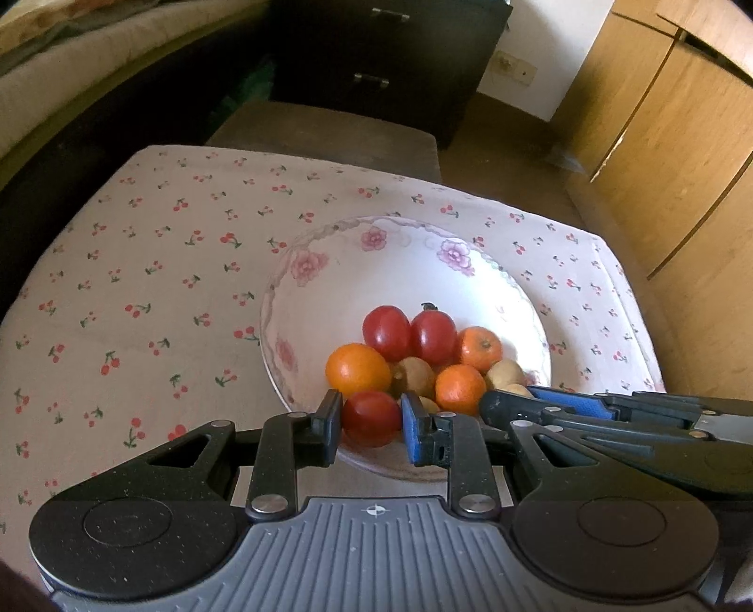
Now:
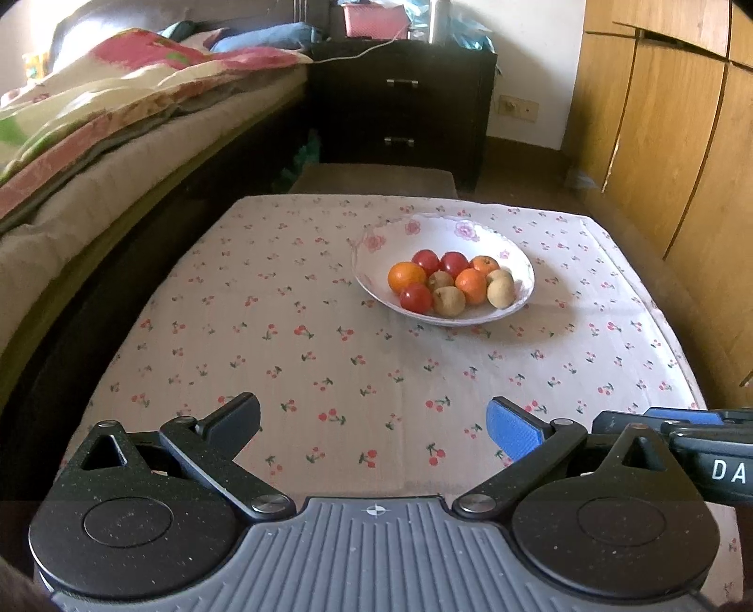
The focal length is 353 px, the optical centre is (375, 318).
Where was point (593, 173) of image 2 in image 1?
[583, 158]
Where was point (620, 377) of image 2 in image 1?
hidden
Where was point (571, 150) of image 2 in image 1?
[561, 126]
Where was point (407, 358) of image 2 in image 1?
hidden
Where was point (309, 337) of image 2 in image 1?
hidden
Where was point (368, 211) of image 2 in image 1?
[310, 188]
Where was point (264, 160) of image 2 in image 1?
[194, 88]
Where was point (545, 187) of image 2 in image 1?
[525, 158]
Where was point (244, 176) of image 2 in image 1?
[160, 111]
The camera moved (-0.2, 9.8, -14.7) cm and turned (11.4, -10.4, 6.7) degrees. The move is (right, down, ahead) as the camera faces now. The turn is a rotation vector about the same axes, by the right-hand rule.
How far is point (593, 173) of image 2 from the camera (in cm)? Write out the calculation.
In image 1: (583, 158)
Lens distortion: too large to triangulate
Depth ~ 106.3 cm
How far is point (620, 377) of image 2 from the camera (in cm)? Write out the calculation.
In image 1: hidden, so can't triangulate
Depth ~ 27.7 cm
